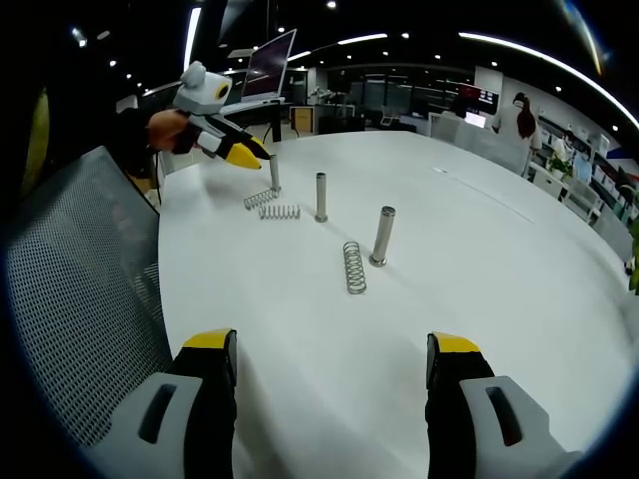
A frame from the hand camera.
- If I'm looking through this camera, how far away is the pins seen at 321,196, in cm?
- About 23.7 centimeters from the camera.
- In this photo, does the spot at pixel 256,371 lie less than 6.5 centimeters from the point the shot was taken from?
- no
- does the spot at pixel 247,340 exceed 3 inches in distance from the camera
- yes
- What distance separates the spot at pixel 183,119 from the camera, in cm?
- Looks like 20.9 centimeters.
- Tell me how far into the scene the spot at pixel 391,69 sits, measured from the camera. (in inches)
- The depth is 148.9 inches.
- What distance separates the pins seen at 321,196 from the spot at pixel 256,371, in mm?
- Looks like 189 millimeters.
